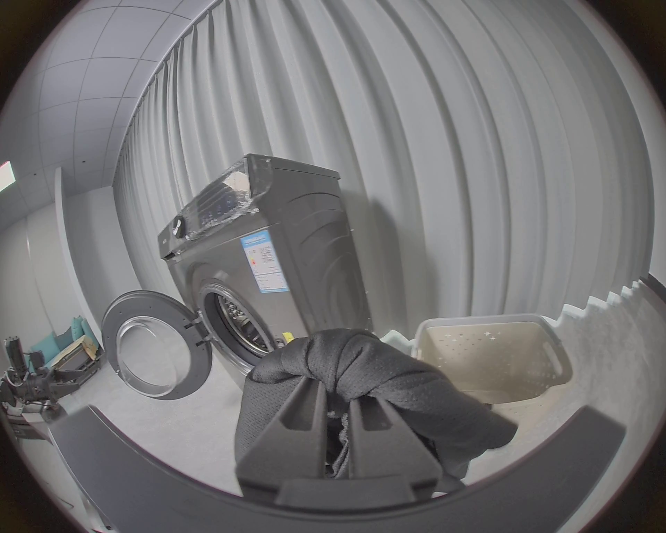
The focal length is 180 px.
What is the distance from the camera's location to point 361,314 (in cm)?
61.0

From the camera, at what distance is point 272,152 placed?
814mm

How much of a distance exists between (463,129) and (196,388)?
1456 millimetres

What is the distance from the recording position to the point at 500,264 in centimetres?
57.8

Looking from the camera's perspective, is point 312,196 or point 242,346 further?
point 242,346

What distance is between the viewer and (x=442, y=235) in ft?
2.216

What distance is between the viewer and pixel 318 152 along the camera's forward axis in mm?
700

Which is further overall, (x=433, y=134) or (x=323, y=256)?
(x=433, y=134)

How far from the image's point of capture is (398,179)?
637mm

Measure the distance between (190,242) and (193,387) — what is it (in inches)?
23.25

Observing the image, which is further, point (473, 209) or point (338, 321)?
point (473, 209)

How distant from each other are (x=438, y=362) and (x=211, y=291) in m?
0.728

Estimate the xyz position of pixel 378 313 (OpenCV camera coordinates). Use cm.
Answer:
(22.6, 24.3, 87.7)

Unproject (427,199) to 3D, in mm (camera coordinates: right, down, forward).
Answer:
(385, -274, 665)

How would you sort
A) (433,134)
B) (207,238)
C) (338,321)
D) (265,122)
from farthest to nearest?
(265,122), (433,134), (338,321), (207,238)

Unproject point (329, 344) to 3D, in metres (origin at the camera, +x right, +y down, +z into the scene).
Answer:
(-0.002, 0.037, 0.081)

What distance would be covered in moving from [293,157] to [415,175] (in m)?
0.539

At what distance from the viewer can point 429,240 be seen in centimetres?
73.0

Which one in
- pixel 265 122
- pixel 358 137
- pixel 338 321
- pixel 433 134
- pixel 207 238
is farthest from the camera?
pixel 265 122

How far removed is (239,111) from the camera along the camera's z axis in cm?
70.6

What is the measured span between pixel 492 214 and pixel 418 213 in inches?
12.07

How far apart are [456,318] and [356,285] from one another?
0.325 metres

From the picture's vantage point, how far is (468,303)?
0.710m
